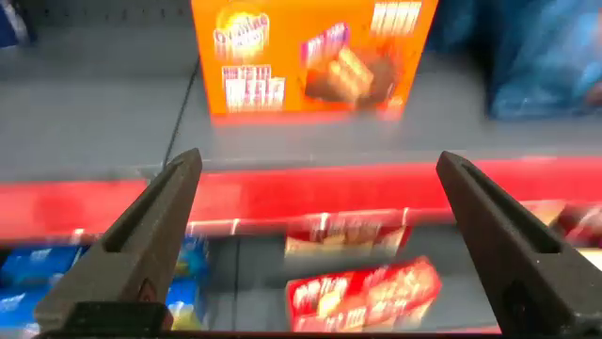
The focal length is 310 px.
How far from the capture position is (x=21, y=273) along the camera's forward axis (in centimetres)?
47.2

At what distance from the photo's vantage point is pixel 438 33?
1.332ft

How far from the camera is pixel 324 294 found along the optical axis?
1.567 ft

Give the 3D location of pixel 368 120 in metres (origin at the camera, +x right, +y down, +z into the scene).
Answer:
(0.063, -0.045, 0.286)

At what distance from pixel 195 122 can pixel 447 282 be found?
0.58 meters

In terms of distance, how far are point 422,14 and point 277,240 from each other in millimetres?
520

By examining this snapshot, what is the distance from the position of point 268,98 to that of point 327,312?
341mm

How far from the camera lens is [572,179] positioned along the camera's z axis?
26.1 centimetres

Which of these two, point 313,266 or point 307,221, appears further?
point 313,266

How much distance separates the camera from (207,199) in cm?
23.6

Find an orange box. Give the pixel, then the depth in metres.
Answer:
(310, 56), 0.248 metres

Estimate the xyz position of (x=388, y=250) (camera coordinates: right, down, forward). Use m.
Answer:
(0.187, 0.173, 0.654)

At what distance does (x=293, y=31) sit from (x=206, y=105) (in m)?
0.11

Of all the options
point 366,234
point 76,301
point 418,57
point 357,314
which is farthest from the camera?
point 366,234

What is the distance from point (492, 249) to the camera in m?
0.09

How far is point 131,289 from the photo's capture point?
0.223 feet

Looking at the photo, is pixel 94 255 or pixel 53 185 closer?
pixel 94 255

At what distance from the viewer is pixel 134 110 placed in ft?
0.93
